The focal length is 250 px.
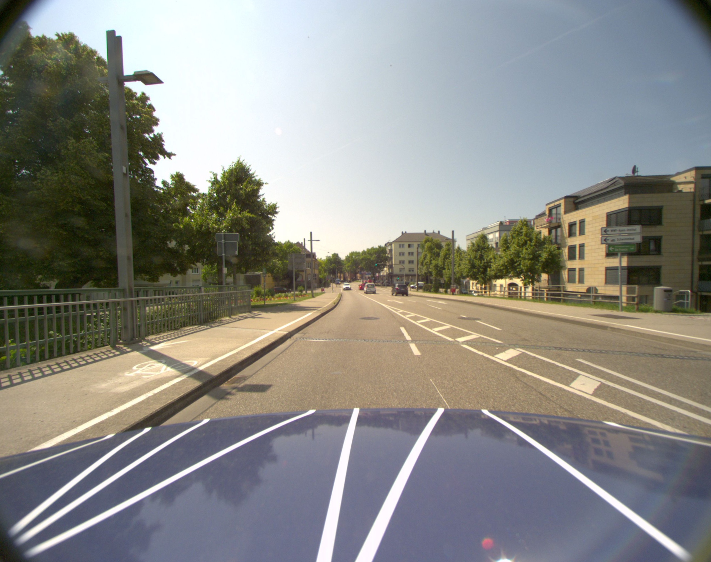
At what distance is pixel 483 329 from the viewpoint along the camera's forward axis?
826cm

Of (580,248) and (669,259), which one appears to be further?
(580,248)

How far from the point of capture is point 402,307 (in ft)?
50.9

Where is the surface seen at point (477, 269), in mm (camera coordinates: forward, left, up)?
(27832, -13444, 1576)

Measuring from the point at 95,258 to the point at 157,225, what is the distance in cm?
447

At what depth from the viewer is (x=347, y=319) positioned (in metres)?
11.3

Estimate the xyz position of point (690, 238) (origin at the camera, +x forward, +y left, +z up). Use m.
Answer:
(22.29, -29.77, 4.05)

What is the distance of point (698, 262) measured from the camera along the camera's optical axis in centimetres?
2225

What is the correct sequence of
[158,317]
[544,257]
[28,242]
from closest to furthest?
[158,317]
[28,242]
[544,257]

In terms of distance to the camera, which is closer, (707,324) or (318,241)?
(707,324)

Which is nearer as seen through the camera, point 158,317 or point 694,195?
point 158,317

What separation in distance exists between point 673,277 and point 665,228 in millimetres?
4526

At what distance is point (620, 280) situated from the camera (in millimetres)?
23489

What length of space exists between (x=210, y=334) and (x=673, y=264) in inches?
1431

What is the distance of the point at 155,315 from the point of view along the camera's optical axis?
277 inches

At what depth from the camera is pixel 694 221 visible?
22.2 meters

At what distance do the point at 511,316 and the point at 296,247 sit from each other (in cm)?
6315

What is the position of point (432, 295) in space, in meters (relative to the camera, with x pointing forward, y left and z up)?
(30.51, -9.19, -1.45)

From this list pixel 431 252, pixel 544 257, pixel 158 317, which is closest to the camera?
pixel 158 317

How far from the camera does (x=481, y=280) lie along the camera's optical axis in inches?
1057

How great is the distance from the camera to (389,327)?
8.92 meters

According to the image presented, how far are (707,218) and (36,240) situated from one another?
4737cm

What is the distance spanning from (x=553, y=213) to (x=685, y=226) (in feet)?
38.1
